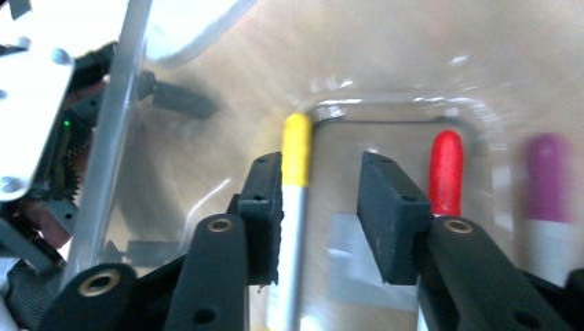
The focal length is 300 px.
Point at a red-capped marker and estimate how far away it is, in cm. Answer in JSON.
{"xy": [445, 171], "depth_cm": 16.4}
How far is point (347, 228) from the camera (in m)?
0.184
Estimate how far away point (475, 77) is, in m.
0.184
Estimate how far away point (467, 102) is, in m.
0.182
